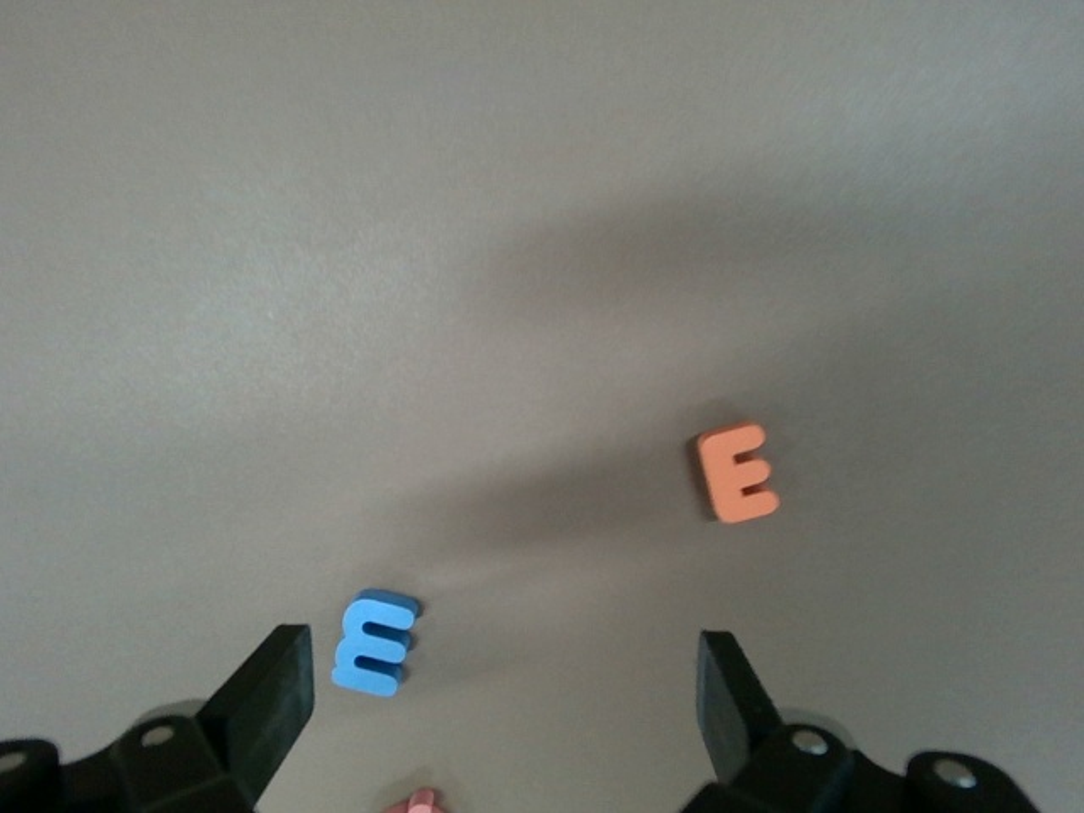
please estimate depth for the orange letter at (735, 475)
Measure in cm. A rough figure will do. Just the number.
22
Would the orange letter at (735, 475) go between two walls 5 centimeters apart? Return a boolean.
true
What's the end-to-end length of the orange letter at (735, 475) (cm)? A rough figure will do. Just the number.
3
